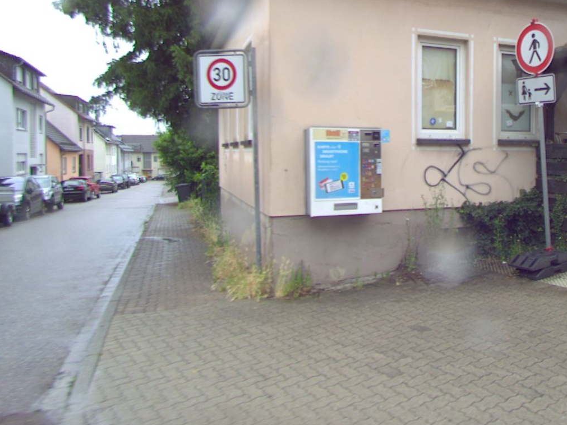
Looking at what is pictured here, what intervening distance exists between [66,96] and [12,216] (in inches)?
1777

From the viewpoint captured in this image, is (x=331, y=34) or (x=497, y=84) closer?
(x=331, y=34)

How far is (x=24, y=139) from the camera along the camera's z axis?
132ft

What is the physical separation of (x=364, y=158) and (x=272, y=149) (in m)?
1.10

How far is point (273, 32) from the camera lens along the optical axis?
6580mm

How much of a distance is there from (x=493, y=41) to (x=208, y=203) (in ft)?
31.7

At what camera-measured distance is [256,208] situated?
318 inches

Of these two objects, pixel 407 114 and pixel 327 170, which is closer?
pixel 327 170

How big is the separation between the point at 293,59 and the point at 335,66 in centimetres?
53

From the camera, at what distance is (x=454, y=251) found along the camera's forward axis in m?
7.58

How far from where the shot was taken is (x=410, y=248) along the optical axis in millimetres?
7239

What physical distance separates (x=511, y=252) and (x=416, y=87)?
2.52 metres

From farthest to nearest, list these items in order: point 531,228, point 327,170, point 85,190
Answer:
point 85,190 > point 531,228 > point 327,170

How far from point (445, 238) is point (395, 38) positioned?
2605 millimetres

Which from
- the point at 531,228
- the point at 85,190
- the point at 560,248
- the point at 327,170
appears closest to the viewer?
the point at 327,170

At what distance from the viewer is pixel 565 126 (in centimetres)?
793

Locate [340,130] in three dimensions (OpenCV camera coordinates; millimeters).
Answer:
(683, -936, 6576)

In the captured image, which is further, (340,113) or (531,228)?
(531,228)

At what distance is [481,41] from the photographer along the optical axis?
7.35m

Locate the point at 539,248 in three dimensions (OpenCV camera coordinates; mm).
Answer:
(3552, 505, 7367)

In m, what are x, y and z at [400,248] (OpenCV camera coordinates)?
(1.55, 0.47, 7.26)

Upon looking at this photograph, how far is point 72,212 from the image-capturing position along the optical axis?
24.7 meters

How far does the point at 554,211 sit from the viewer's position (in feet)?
24.6
